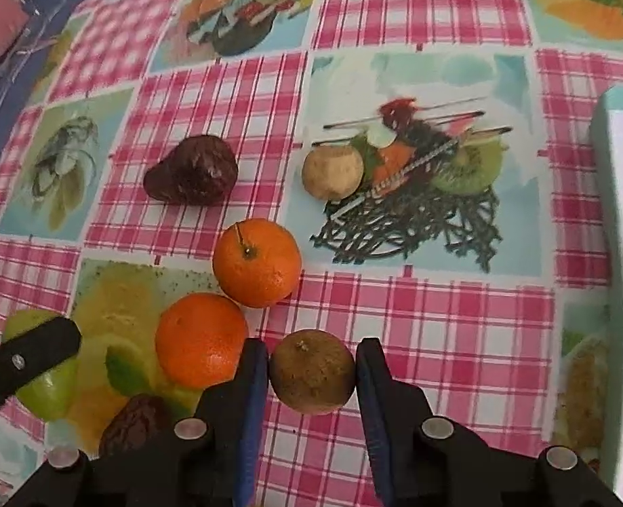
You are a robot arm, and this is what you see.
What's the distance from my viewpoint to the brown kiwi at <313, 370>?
11.7 centimetres.

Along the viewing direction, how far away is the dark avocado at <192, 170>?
18.1 centimetres.

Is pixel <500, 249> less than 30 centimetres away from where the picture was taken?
Yes.

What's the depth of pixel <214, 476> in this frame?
6.9 centimetres.

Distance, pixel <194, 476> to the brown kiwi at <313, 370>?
5.4 centimetres.

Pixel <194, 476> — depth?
6.9 centimetres.

